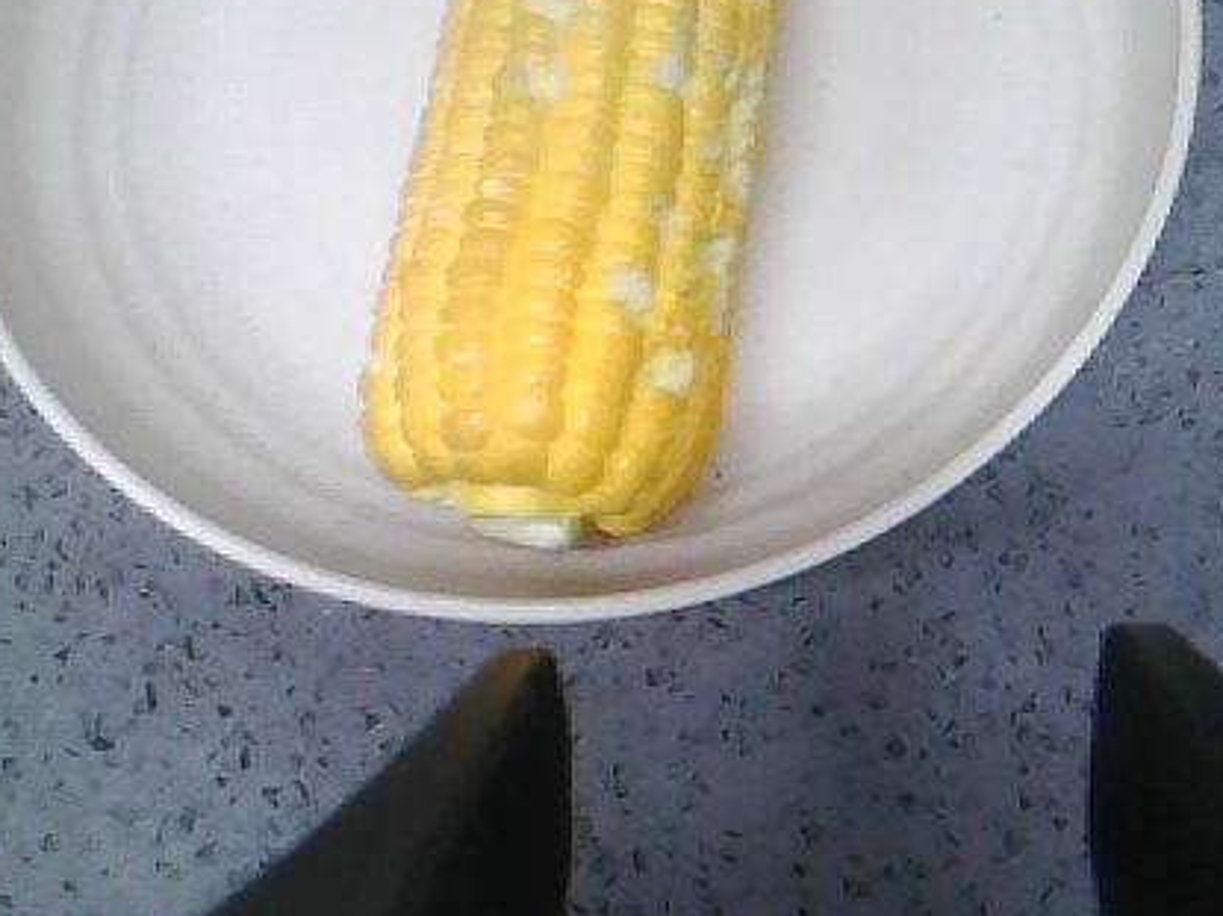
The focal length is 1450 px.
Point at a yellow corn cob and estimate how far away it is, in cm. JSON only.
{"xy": [543, 384], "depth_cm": 17.8}
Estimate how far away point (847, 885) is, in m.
0.204
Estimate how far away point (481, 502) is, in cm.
18.5
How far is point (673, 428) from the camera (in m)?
0.188
